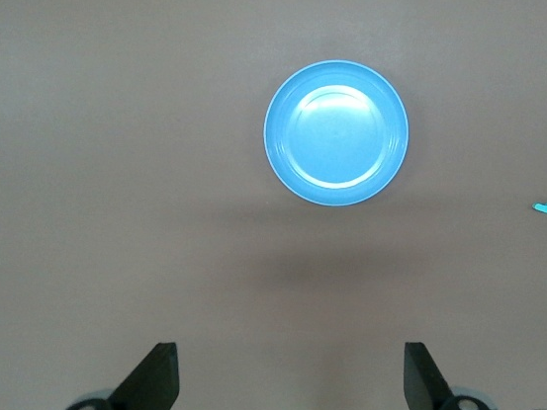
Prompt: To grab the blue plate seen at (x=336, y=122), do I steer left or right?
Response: right

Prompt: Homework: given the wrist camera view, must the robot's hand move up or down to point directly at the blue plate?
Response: up

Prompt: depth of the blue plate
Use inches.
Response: 21.2 inches

